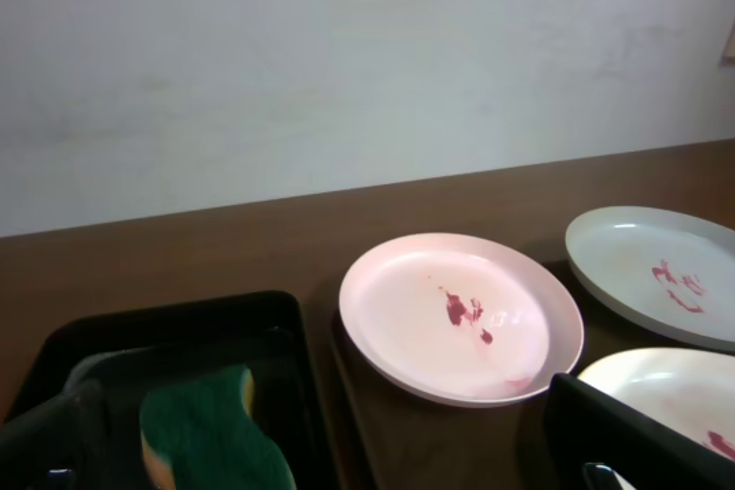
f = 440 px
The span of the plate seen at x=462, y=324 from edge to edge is 183 mm.
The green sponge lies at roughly 246 mm from the camera.
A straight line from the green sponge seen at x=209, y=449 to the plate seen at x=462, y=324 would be 215 mm long.
